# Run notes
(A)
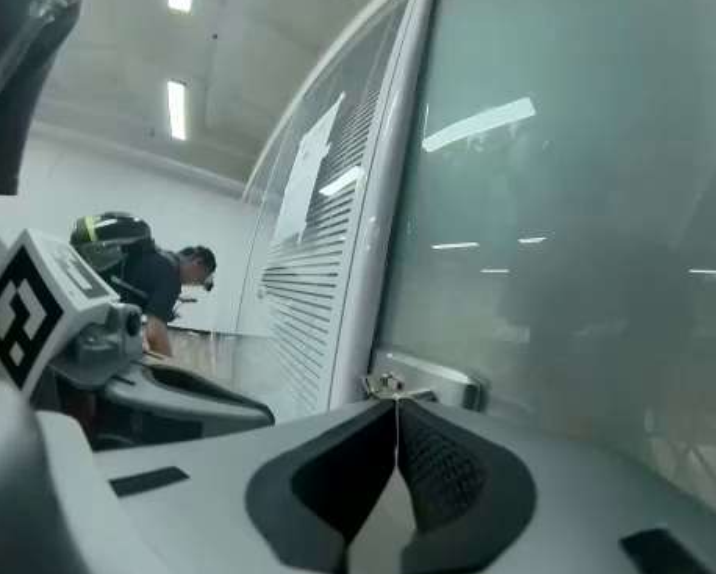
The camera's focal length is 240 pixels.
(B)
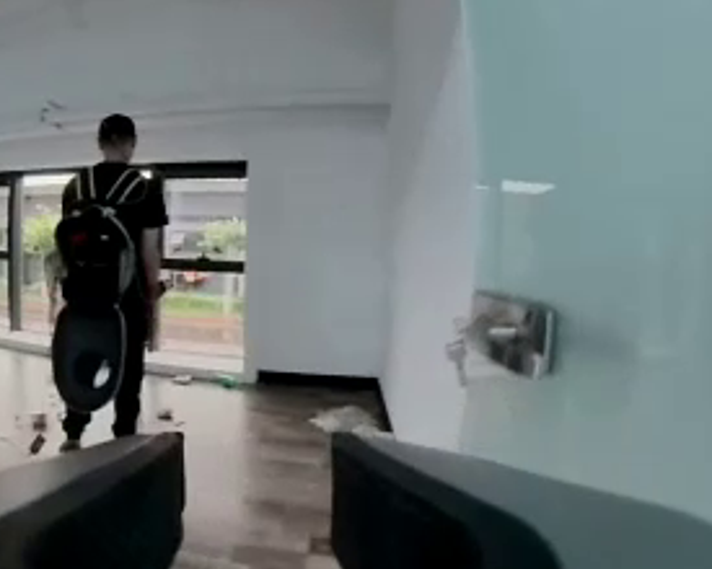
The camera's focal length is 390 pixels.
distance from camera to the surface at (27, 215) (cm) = 310
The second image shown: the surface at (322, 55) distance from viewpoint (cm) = 265
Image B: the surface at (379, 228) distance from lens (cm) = 297
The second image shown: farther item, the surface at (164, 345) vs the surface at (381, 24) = surface at (164, 345)
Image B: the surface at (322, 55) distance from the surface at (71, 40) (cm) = 233
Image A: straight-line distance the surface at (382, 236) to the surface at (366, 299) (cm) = 10
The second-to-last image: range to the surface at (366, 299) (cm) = 36
